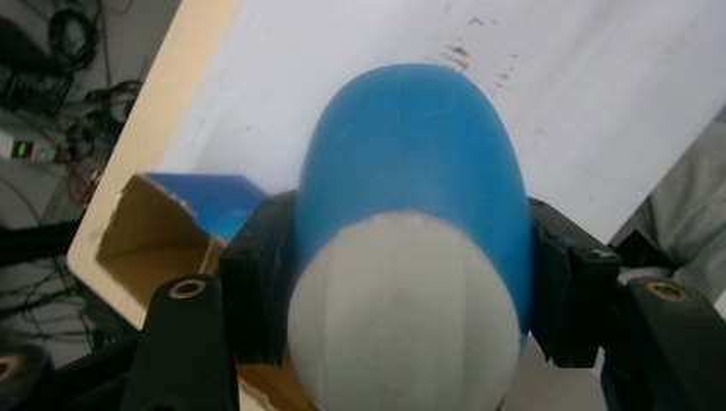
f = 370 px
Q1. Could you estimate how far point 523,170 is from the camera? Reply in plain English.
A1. From the viewpoint of this photo, point 523,170 is 39 centimetres away.

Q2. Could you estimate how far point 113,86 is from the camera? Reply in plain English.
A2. From the viewpoint of this photo, point 113,86 is 131 centimetres away.

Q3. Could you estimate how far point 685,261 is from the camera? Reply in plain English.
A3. From the viewpoint of this photo, point 685,261 is 52 centimetres away.

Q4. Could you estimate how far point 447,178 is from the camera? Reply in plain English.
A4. From the viewpoint of this photo, point 447,178 is 8 centimetres away.

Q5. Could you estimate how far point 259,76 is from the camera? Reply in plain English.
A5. From the viewpoint of this photo, point 259,76 is 46 centimetres away.

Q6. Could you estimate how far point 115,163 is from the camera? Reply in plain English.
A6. From the viewpoint of this photo, point 115,163 is 55 centimetres away.

